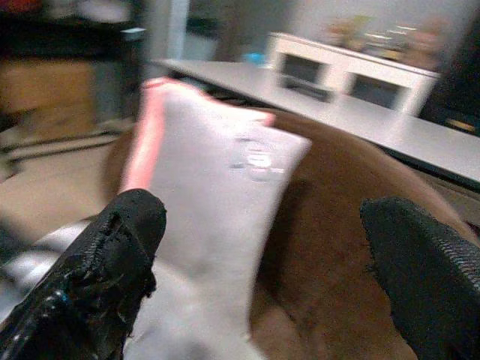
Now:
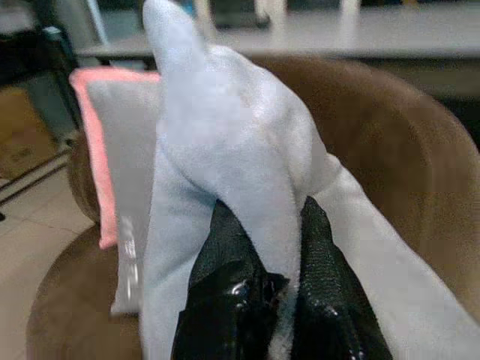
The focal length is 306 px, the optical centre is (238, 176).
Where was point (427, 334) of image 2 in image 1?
out of view
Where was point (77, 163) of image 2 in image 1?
[118, 151]
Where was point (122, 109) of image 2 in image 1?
[186, 123]
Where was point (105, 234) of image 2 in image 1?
hidden
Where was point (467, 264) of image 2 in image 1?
out of view
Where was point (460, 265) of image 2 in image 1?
out of view
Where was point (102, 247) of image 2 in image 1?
hidden
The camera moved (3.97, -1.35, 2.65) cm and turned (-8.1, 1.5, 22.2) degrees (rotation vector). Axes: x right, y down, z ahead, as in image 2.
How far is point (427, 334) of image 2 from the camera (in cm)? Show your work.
Match in image 1: out of view, so can't triangulate
Depth ≈ 9.5 cm
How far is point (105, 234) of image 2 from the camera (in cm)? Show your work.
Match in image 1: hidden, so can't triangulate
Depth ≈ 66.7 cm
